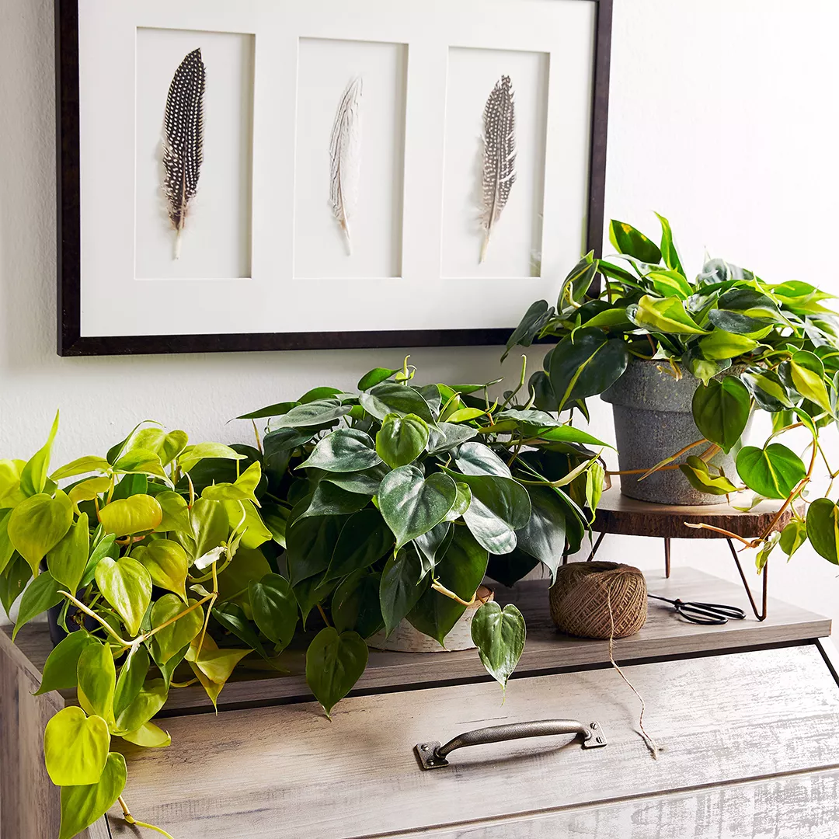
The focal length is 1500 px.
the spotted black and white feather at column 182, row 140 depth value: 1378 mm
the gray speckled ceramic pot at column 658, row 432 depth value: 1386 mm
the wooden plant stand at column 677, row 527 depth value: 1352 mm
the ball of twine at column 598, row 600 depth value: 1344 mm
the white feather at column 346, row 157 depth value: 1436 mm
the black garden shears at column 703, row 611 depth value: 1445 mm
